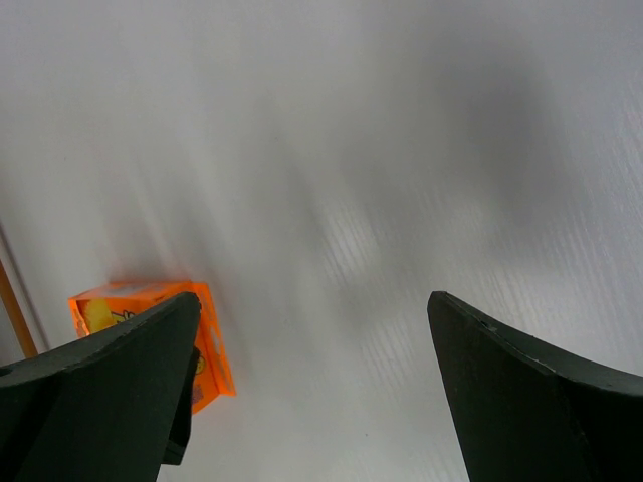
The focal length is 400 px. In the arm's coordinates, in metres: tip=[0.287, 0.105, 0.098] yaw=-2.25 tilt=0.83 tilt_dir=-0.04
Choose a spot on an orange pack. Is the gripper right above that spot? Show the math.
Orange pack: pixel (108, 305)
Going straight down, the gripper lands at: (397, 250)
Gap right in the image ≈ -0.233 m
Gap up in the image ≈ -0.074 m
Image right, in the arm's axes = (cos(yaw), sin(yaw)) = (cos(-2.25), sin(-2.25)) = (-0.628, -0.778)
Image up, in the arm's axes = (-sin(yaw), cos(yaw)) = (0.778, -0.628)
Move = gap right × image right + gap up × image up = -0.233 × (-0.628, -0.778) + (-0.074) × (0.778, -0.628) = (0.089, 0.228) m
Target = tip + move = (0.287, 0.105) + (0.089, 0.228) = (0.376, 0.333) m
Distance to move = √(0.089² + 0.228²) = 0.245 m
Lined up (within 0.02 m)? 0.245 ≥ 0.02, so no
